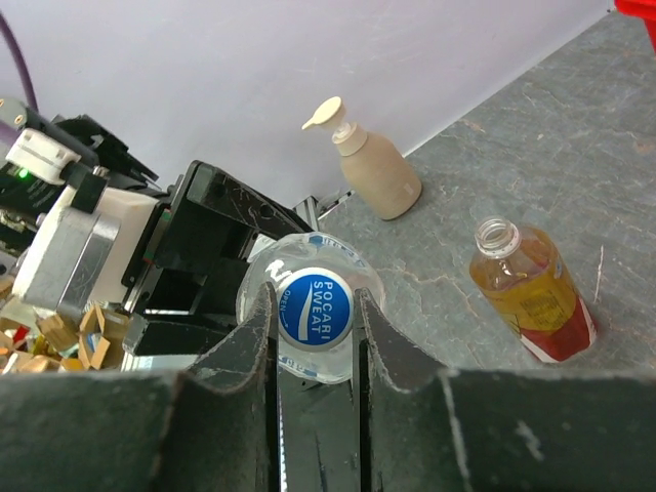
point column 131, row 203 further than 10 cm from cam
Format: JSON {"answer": true}
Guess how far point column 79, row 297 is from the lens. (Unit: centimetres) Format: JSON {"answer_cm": 16.2}
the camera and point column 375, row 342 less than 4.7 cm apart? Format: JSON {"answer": false}
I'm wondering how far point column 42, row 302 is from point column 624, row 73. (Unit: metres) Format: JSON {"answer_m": 0.676}
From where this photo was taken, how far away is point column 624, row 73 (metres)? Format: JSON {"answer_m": 0.526}
